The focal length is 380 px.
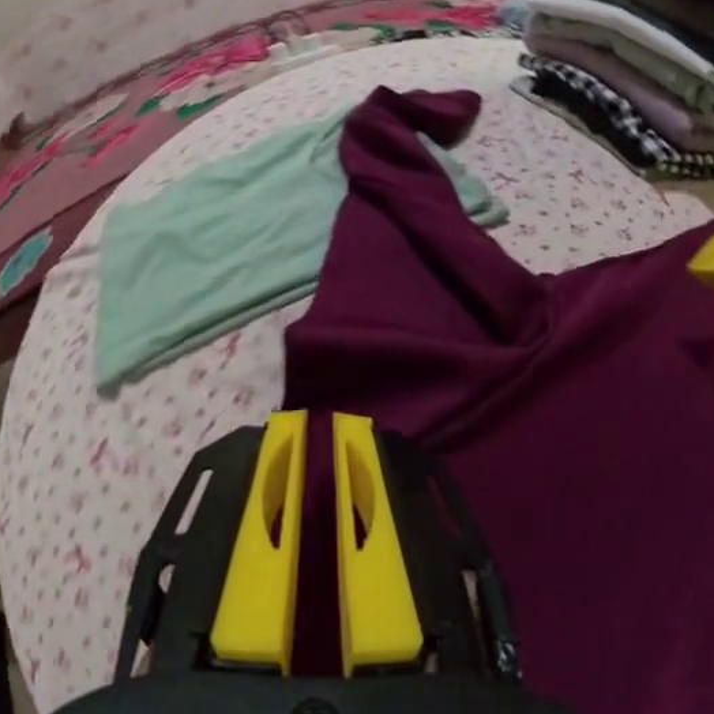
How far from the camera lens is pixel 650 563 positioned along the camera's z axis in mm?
144

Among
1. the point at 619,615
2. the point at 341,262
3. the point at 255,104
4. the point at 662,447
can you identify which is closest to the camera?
the point at 619,615

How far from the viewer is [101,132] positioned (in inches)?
37.33

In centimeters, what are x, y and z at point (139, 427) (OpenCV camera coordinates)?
(-15.2, 4.5, 23.8)

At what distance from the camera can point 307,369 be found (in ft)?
0.699

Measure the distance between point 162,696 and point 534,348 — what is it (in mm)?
211

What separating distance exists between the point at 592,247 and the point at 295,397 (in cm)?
25.1

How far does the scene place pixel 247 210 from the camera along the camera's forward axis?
0.326 m

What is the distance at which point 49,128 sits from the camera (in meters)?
1.396

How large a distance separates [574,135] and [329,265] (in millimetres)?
338

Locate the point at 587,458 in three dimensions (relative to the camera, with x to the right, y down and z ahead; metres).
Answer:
(0.122, 0.048, 0.177)

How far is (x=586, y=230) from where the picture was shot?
0.279 meters

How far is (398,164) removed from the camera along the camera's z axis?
0.984 feet

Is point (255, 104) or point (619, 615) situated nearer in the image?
point (619, 615)

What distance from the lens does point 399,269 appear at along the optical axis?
254 millimetres

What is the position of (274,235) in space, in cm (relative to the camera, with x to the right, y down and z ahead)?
(-6.5, -10.0, 30.2)

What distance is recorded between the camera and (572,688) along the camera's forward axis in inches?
4.63

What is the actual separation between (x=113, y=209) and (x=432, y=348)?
41.5 centimetres

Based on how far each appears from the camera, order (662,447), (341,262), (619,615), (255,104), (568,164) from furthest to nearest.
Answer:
(255,104)
(568,164)
(341,262)
(662,447)
(619,615)

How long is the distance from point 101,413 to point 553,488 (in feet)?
1.005

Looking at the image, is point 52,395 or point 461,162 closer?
point 52,395

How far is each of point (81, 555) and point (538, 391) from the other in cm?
30.7
